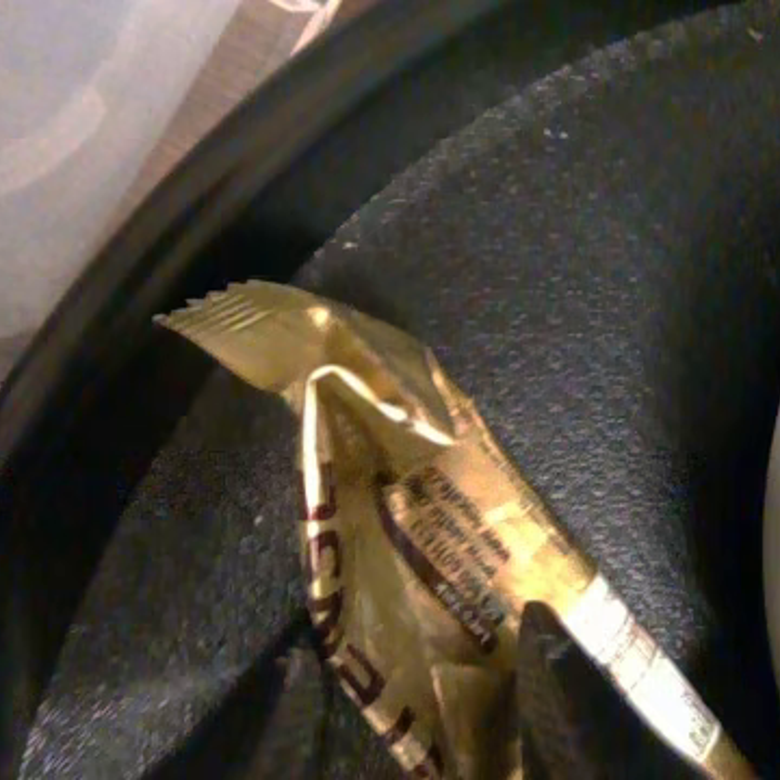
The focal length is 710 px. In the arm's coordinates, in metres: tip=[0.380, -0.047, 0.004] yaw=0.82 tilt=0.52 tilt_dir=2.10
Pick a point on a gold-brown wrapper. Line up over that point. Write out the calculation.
Gold-brown wrapper: at (436, 544)
Spot straight below the gripper: (424, 641)
Error right in the picture ≈ 0.000 m
Error up in the picture ≈ 0.014 m
Picture right, in the arm's axes = (cos(yaw), sin(yaw)) = (cos(0.82), sin(0.82)) = (0.682, 0.731)
Picture up, in the arm's axes = (-sin(yaw), cos(yaw)) = (-0.731, 0.682)
Move = error right × picture right + error up × picture up = 0.000 × (0.682, 0.731) + 0.014 × (-0.731, 0.682) = (-0.010, 0.010) m
New position = tip + move = (0.380, -0.047) + (-0.010, 0.010) = (0.370, -0.037) m
Distance to move = √((-0.010)² + 0.010²) = 0.014 m
Already lined up (within 0.02 m)? 0.014 < 0.02, so yes
